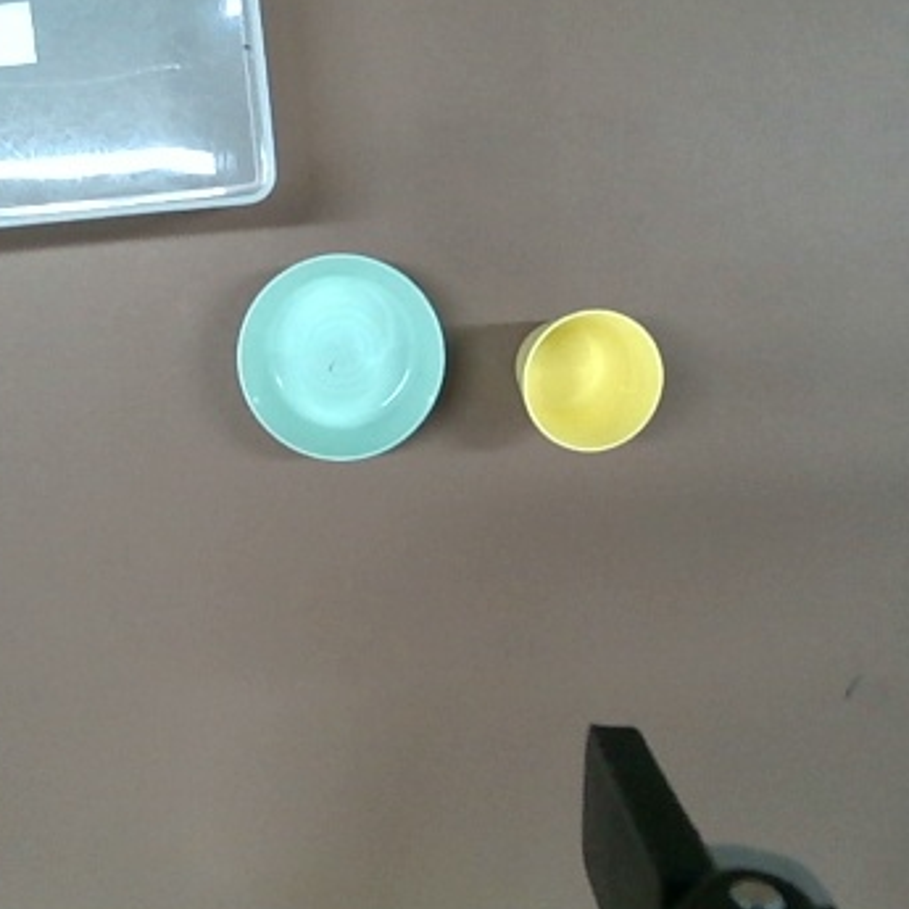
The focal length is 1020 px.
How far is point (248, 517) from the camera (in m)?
0.646
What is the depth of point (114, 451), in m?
0.640
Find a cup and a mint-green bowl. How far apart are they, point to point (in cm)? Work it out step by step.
Cup: pixel (588, 370), depth ≈ 61.1 cm
Mint-green bowl: pixel (343, 343), depth ≈ 63.1 cm
Offset in the image plane ≈ 14.8 cm
Depth offset = 63.1 - 61.1 = 2.0 cm
Distance = sqrt(offset in the image plane^2 + depth offset^2) = sqrt(14.8^2 + 2.0^2) = 14.9 cm
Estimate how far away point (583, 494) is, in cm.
64.6
